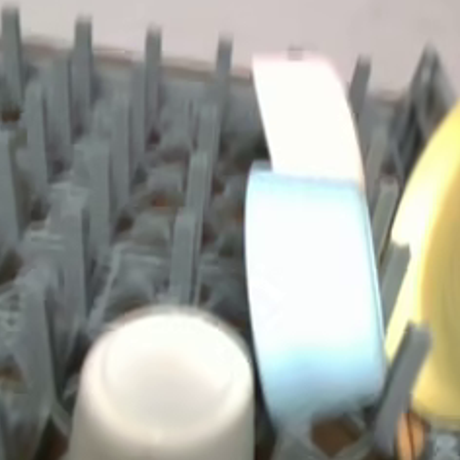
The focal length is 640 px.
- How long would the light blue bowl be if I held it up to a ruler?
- 0.096 m.
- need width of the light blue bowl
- 0.050 m.
